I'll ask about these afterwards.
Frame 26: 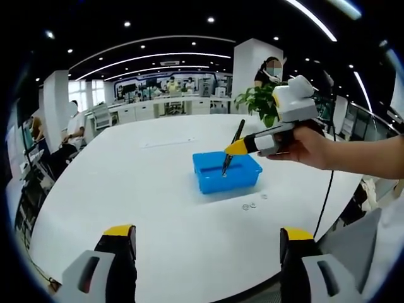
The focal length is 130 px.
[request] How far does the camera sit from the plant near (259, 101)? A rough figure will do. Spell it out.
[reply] Sixty-one centimetres.
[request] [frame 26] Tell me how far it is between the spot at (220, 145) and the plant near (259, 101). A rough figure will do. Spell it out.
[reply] Thirty-three centimetres.
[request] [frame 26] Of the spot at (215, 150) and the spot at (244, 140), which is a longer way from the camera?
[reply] The spot at (215, 150).
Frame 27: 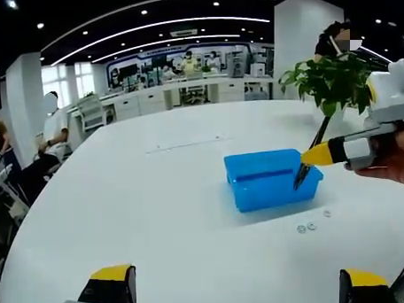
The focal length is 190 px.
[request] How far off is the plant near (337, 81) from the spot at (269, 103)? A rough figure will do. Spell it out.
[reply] Fifty-four centimetres.
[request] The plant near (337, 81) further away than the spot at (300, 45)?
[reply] Nope.
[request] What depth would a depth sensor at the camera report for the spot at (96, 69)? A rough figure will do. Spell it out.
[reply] Four hundred eighty-six centimetres.
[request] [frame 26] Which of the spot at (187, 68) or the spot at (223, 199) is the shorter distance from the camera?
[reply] The spot at (223, 199).
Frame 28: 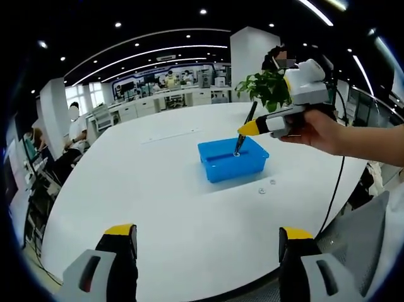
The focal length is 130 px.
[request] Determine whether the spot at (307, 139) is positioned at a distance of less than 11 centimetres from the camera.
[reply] Nope.
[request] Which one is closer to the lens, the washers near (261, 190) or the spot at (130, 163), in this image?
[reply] The washers near (261, 190).
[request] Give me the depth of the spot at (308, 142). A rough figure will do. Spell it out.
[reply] Nineteen centimetres.
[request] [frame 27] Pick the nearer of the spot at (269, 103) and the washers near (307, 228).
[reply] The washers near (307, 228).
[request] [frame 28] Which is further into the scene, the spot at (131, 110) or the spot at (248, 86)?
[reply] The spot at (131, 110).
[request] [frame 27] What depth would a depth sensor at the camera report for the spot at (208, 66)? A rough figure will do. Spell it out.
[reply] Four hundred fifty-five centimetres.
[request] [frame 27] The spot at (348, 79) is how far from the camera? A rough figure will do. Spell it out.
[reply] Forty-seven centimetres.
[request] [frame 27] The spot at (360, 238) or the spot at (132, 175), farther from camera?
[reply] The spot at (132, 175).
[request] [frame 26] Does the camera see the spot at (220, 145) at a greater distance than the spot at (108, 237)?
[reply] Yep.
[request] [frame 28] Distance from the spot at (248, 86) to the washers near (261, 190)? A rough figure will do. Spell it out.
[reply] Sixty centimetres.
